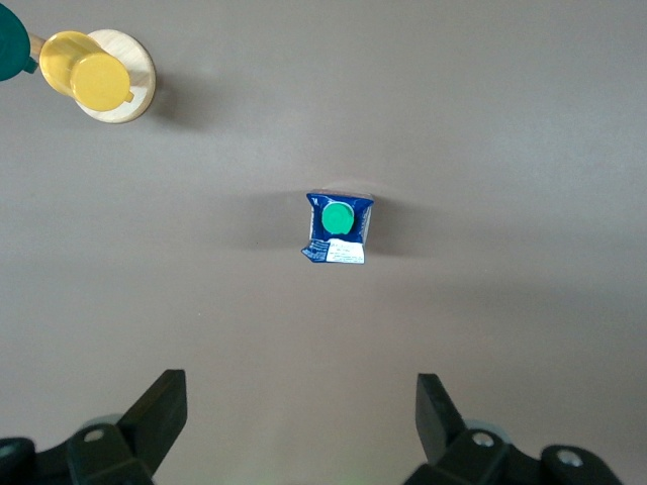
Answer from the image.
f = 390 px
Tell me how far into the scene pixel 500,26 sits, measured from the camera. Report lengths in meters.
Estimated at 0.537 m.
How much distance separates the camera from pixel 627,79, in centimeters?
It's about 53.6 cm away.
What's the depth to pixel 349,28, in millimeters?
553 mm.
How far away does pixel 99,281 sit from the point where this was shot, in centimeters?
65.0 cm or so.
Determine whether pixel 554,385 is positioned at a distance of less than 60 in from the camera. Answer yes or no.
yes
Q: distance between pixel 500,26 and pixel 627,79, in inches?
My estimate is 7.4 in.
